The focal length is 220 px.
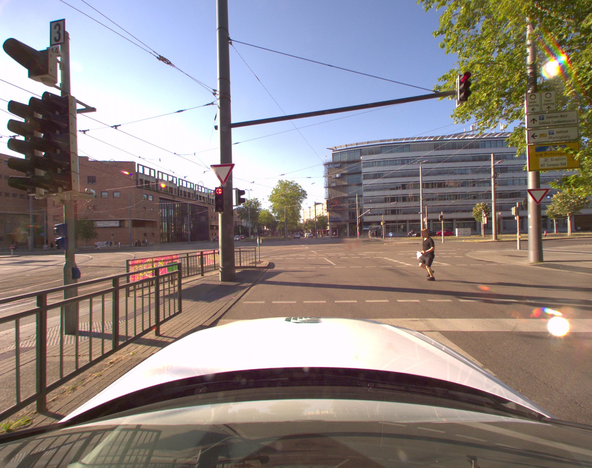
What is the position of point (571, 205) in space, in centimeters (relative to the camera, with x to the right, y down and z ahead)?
(3183, -320, 2596)

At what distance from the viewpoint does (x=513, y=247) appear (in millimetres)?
18181

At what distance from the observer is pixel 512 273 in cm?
801

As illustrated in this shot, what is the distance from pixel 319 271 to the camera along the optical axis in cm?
896

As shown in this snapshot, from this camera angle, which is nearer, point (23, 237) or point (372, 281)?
point (372, 281)

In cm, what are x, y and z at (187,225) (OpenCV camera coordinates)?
(-3148, -199, 6169)

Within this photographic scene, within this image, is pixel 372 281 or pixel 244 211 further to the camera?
pixel 244 211

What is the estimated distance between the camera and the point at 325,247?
80.2 feet

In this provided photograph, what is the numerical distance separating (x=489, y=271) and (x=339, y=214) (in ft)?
183

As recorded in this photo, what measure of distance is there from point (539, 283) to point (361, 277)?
16.4 feet

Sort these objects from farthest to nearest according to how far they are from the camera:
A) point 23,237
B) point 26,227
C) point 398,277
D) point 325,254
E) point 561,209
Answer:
point 23,237, point 26,227, point 561,209, point 325,254, point 398,277

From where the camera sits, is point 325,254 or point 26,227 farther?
point 26,227

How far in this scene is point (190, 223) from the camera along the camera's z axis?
61202mm

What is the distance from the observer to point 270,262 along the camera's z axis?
12425 millimetres

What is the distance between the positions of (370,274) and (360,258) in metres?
5.19

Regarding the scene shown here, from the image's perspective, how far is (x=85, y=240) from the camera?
4626cm

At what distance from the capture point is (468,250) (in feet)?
55.2

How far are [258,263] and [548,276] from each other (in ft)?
35.8

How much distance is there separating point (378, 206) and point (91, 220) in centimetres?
7063

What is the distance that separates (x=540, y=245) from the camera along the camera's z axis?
19.0 m

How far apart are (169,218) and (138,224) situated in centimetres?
752

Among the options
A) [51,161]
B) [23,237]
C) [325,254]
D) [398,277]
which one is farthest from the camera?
[23,237]

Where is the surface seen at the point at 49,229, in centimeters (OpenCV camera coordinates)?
(-5759, -66, 5085)
